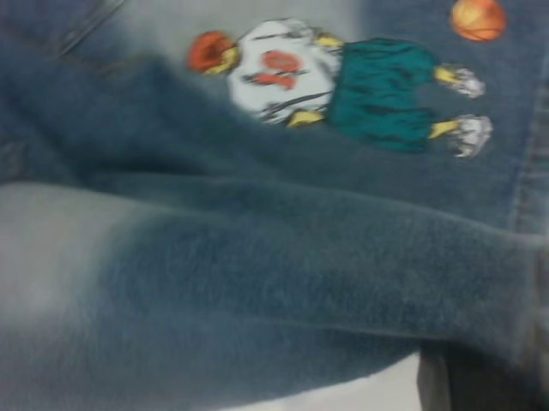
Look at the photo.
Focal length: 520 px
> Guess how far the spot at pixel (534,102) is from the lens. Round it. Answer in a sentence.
Along the camera's viewing axis, the spot at pixel (534,102) is 0.29 meters out.
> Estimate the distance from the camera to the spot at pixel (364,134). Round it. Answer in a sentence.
The z-distance from the camera to the spot at pixel (364,134) is 0.30 meters.
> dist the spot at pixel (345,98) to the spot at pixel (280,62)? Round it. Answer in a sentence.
From the spot at pixel (345,98) to the spot at pixel (280,62) it is 0.04 meters.
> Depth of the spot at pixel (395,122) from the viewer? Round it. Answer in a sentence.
From the viewpoint of this photo, the spot at pixel (395,122) is 0.30 meters away.
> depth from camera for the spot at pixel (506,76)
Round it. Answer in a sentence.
The spot at pixel (506,76) appears at a camera distance of 0.30 meters.
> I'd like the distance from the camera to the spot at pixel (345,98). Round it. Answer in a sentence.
From the viewpoint of this photo, the spot at pixel (345,98) is 0.30 meters away.
